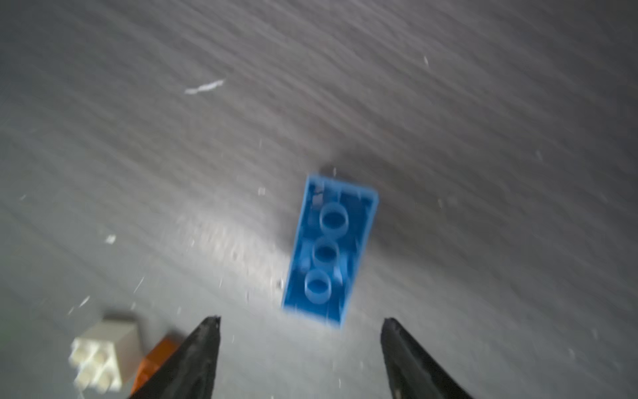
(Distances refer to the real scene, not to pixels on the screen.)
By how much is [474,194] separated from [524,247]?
35mm

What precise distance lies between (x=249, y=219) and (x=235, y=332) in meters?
0.072

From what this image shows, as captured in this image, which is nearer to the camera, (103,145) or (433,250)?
(433,250)

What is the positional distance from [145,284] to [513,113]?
0.226 metres

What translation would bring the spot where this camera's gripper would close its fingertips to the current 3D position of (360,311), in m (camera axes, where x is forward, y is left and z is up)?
(0.035, -0.024, -0.009)

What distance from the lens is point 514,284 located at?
0.113 meters

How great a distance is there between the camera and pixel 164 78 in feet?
0.404

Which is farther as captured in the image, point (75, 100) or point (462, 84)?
point (75, 100)

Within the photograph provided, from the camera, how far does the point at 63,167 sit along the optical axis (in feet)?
0.473

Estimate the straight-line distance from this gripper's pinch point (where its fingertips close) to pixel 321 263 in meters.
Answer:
0.026

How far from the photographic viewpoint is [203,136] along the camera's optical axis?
126 millimetres

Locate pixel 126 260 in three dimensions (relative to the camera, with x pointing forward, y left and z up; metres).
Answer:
(0.149, 0.123, -0.037)

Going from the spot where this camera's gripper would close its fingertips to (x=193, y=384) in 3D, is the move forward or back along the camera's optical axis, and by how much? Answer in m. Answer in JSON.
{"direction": "back", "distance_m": 0.024}

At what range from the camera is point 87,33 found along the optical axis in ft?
0.412

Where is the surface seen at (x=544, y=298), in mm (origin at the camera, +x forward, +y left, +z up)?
(112, -118, -46)

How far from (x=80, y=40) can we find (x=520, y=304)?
27.5cm

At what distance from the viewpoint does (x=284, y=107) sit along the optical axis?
0.380ft

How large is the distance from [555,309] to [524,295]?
0.016 metres

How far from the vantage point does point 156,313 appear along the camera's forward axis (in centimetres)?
15.3

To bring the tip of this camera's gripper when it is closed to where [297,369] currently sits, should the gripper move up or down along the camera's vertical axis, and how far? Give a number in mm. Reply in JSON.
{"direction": "down", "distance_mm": 50}

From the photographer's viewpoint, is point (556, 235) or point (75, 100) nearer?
point (556, 235)

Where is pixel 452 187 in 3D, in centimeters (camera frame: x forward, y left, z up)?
(11.0, -7.0, 0.6)

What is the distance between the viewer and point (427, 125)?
107 mm

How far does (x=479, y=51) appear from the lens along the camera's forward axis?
9.9cm

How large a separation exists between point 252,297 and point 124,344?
0.314 feet
